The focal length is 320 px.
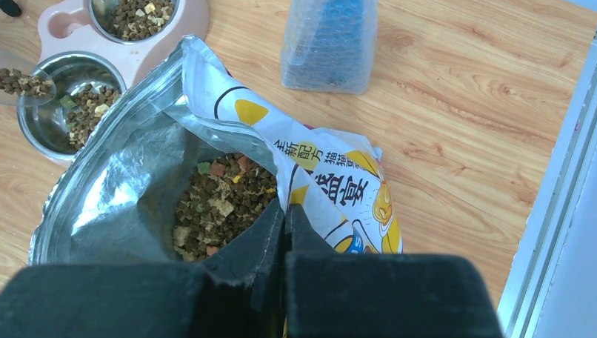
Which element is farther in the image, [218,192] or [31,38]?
[31,38]

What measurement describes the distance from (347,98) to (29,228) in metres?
0.459

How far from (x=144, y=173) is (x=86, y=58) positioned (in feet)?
0.879

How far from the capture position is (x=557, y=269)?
45.2 cm

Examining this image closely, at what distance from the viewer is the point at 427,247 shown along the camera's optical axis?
410mm

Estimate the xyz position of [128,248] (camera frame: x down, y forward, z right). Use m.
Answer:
(0.059, 0.233, -0.125)

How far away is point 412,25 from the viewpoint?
1.441 feet

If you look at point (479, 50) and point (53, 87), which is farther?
point (479, 50)

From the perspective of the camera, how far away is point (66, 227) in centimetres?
19.8

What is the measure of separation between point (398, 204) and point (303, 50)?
228 mm

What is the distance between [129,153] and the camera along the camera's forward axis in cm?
21.0

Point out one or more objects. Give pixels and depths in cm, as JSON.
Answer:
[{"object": "printed foil bag", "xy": [336, 179], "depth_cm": 23.0}]

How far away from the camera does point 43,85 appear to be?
1.278 ft

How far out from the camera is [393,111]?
428 mm

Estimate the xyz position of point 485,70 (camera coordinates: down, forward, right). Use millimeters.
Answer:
(-135, 432, 256)

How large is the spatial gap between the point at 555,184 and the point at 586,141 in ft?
0.303

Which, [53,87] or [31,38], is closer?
[53,87]

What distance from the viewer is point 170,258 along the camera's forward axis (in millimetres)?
274
